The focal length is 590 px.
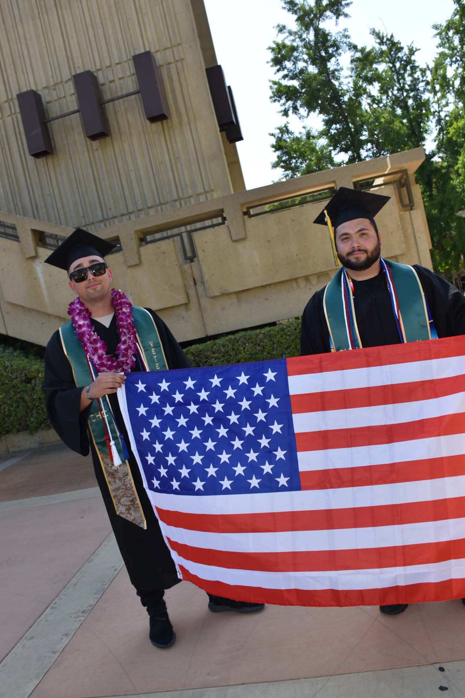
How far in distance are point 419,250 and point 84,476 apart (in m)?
5.85

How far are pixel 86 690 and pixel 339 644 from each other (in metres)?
1.24

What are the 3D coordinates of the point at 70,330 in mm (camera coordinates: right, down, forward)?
(-937, -110, 3390)

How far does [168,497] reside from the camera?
3092 millimetres

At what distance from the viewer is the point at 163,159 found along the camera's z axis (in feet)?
38.7

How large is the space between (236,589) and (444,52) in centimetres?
2523

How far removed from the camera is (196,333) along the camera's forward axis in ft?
30.5

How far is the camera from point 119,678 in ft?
9.47

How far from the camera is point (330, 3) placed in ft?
81.9

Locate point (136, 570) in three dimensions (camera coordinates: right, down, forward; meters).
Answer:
(-0.53, 1.23, 3.26)

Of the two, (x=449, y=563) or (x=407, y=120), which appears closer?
(x=449, y=563)

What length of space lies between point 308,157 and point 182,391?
24.6 meters

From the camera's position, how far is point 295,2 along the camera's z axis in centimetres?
2538

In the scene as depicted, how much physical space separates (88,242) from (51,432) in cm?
588

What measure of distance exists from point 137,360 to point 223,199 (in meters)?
6.06

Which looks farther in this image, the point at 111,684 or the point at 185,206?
the point at 185,206

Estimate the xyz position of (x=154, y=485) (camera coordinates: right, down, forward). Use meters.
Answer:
(-0.42, 0.73, 3.15)

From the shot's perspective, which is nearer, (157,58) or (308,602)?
(308,602)

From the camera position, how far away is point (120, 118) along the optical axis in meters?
11.8

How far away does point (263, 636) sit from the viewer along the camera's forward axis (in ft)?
10.0

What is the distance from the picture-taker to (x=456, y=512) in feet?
8.76

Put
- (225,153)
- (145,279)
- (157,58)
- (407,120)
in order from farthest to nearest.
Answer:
(407,120)
(225,153)
(157,58)
(145,279)

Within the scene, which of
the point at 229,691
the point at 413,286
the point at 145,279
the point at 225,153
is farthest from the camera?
the point at 225,153
